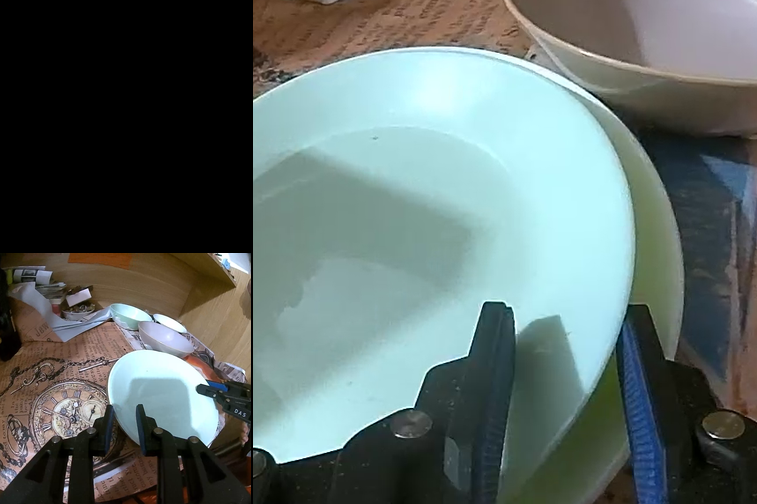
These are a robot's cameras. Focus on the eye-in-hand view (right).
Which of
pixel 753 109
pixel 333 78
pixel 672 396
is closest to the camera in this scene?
pixel 672 396

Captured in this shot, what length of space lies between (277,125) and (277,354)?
87 mm

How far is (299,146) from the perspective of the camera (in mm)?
195

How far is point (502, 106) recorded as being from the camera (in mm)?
173

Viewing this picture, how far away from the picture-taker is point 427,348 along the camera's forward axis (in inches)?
5.96

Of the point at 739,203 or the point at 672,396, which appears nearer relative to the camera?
the point at 672,396

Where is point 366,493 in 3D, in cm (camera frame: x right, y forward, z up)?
(-1.9, 6.6, -3.2)

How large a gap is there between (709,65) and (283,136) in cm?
18.5

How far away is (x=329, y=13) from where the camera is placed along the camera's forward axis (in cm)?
31.1

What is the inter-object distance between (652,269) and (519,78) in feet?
0.257

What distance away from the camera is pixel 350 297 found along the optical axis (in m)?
0.168

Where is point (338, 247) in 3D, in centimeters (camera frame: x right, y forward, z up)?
(-5.6, 17.9, 0.1)

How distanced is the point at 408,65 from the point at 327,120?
0.038 metres

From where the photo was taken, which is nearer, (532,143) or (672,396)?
(672,396)

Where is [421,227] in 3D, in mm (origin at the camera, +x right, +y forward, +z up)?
(-27, 174, 8)

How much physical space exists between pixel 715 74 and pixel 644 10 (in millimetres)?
51

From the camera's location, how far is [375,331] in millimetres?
159

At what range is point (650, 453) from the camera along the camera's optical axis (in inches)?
3.08

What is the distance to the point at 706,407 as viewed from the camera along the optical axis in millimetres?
82

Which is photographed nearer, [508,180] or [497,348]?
[497,348]

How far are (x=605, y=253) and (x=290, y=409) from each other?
10.2 cm

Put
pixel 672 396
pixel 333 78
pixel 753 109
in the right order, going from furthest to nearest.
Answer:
pixel 333 78, pixel 753 109, pixel 672 396

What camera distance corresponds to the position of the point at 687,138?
0.661 ft
